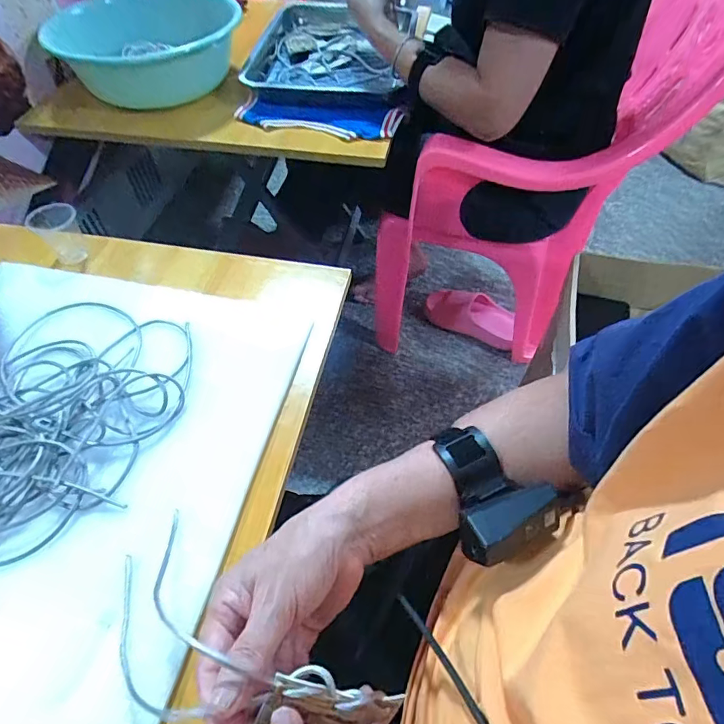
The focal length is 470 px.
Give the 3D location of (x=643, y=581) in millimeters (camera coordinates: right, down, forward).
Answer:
(124, 96, 207)

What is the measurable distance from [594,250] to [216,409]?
1.056 metres

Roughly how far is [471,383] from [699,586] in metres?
0.828

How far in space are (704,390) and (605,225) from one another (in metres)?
1.103

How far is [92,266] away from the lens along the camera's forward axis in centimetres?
56.2

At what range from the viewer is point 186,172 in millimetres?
1167

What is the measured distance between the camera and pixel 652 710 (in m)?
0.188

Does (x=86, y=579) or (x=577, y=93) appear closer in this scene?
(x=86, y=579)

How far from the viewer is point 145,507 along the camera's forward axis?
1.261ft

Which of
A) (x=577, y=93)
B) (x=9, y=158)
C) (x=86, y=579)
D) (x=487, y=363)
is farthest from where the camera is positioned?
(x=487, y=363)

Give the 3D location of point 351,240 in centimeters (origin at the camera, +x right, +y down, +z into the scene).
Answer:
(-2.7, -30.9, 120.1)

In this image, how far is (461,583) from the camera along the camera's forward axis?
1.188 ft

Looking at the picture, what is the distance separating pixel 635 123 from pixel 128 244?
77.2cm

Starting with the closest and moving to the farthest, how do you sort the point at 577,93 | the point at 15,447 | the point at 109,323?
1. the point at 15,447
2. the point at 109,323
3. the point at 577,93

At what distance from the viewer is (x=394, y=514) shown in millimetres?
322

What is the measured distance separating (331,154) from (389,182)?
0.337 meters

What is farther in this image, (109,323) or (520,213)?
(520,213)

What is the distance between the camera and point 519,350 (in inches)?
39.87

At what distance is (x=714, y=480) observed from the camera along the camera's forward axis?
22.0 cm

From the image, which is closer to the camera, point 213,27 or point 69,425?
point 69,425

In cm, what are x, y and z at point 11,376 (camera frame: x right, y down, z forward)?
(-33.2, 1.4, 44.6)

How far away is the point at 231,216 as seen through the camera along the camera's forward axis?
126.3 centimetres

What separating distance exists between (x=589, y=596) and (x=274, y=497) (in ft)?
0.857
